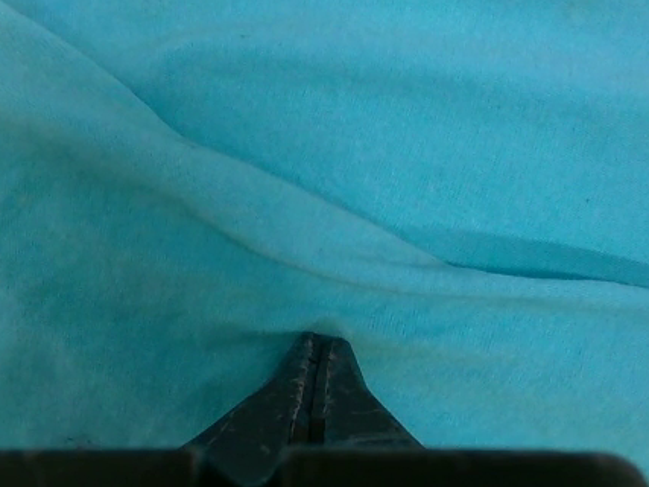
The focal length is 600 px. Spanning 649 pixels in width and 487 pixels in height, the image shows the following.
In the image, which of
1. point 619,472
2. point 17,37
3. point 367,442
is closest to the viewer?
point 619,472

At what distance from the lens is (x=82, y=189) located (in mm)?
145

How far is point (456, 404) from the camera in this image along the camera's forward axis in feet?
0.491

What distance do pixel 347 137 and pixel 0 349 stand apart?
100 mm

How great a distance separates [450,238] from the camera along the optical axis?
0.148 metres

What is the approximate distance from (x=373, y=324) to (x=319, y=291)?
0.015m

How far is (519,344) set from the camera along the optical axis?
0.481ft

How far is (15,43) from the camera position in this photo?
0.467 feet

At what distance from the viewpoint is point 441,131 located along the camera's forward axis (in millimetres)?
146

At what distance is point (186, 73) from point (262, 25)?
2.1 centimetres

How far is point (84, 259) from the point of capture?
147mm

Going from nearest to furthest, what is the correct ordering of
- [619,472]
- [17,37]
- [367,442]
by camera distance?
[619,472]
[367,442]
[17,37]

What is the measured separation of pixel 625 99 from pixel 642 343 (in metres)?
0.061

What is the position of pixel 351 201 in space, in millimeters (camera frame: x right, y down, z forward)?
(7, -10, 148)

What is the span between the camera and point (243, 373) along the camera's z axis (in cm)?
15.0

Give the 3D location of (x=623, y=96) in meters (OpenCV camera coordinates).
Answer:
(0.073, -0.036, 0.145)

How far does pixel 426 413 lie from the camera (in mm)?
150

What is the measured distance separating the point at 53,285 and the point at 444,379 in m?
0.100

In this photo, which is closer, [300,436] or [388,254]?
[300,436]

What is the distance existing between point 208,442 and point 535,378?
9.5cm

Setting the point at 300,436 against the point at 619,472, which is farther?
the point at 300,436

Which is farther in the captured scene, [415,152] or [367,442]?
[415,152]

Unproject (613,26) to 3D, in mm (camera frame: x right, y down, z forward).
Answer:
(71, -53, 147)
